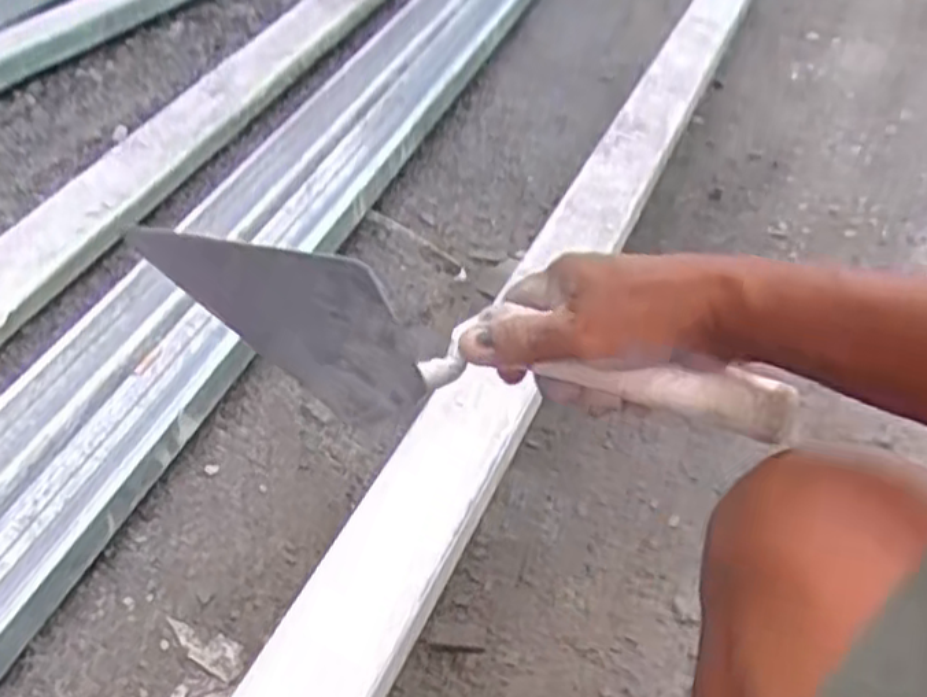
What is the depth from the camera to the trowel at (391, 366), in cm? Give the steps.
Edges: (124, 237), (794, 424)
Actual size across the view ≈ 35.9 cm
Apparent size = √((794 − 124)² + (424 − 237)²) = 696 px
Focal length ≈ 940 px
Distance = focal length × actual size ÷ apparent size = 940 × 35.9 ÷ 696 = 48.5 cm
